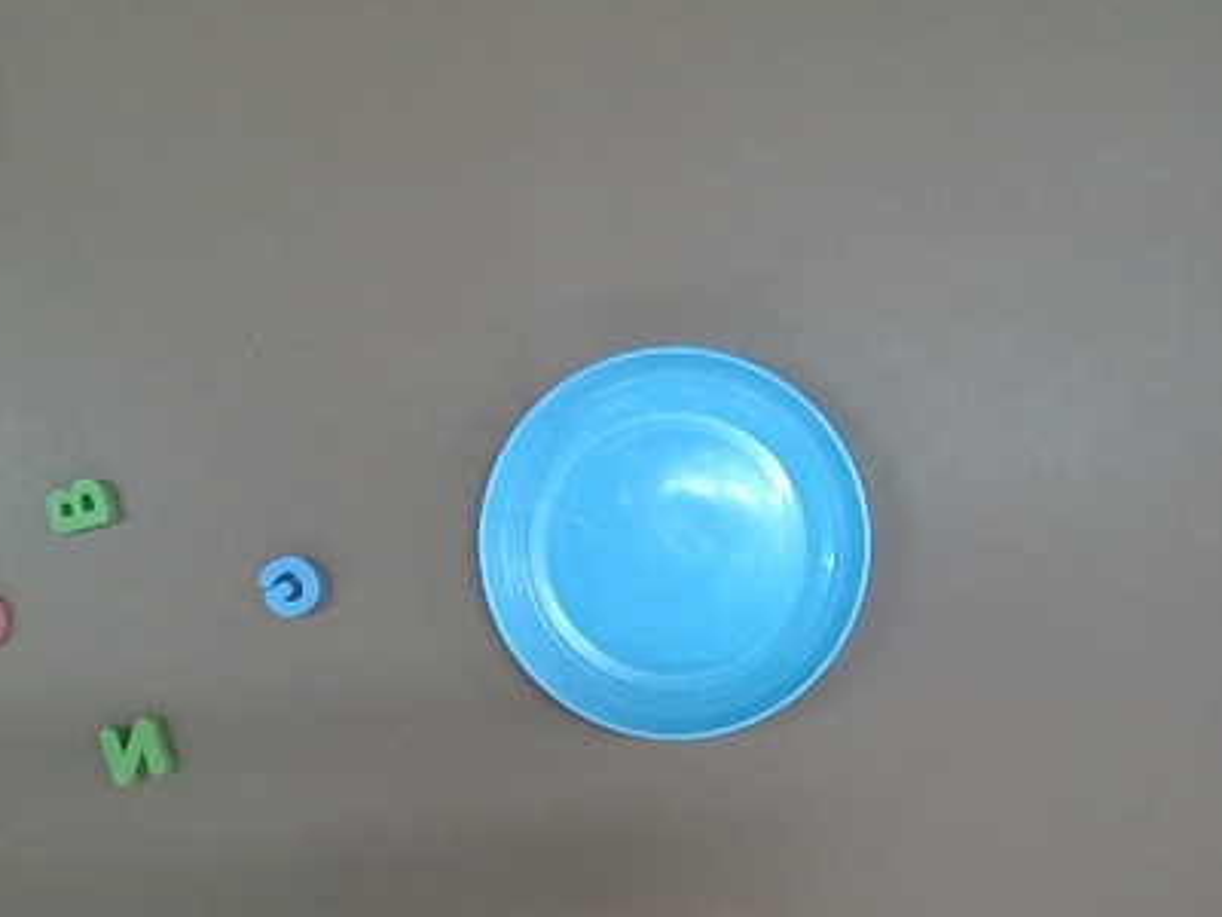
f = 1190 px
width of the blue plate @ x=673, y=521 in scene	7.8 inches
depth of the blue plate @ x=673, y=521	24.3 inches
